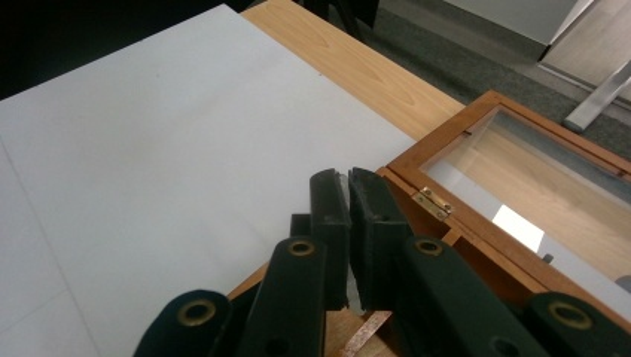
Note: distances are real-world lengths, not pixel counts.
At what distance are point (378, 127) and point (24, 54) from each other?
1.387ft

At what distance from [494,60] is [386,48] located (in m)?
0.460

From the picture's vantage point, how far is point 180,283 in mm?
238

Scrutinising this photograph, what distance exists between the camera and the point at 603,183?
28.9cm

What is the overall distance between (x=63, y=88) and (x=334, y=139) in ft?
0.992

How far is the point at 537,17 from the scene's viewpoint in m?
1.332

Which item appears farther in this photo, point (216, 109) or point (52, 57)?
point (52, 57)

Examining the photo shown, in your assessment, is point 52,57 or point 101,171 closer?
point 101,171

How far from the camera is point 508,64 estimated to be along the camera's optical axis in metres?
1.349

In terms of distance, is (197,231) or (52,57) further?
(52,57)

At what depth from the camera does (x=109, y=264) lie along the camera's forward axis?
0.807 feet

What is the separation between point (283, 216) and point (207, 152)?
0.100 m

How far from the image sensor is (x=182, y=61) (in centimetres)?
37.7

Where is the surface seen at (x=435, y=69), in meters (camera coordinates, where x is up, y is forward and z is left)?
(0.452, 1.338, -0.499)

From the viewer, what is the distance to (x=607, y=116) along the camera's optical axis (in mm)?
1173

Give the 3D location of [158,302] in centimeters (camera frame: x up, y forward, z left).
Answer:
(-9.0, 23.1, 11.2)

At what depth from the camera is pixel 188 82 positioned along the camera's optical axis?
1.171ft

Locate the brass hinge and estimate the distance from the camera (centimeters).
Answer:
[435, 203], 21.5 centimeters

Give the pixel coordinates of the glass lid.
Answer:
[536, 185]
